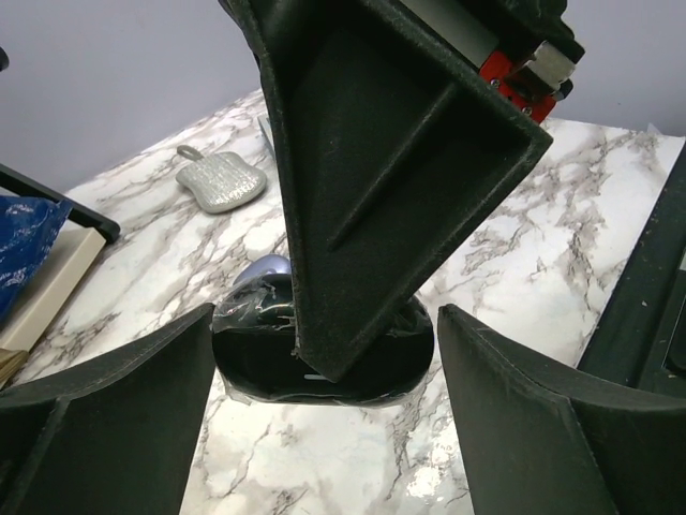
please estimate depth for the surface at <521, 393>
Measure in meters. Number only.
0.080
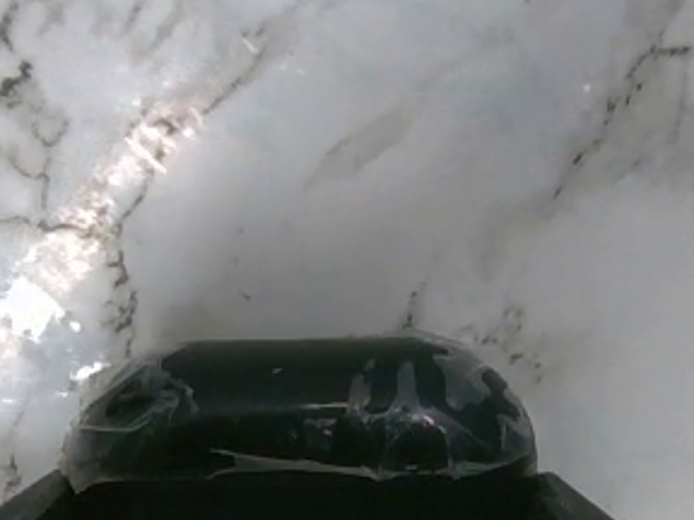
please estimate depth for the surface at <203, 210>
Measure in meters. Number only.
0.152
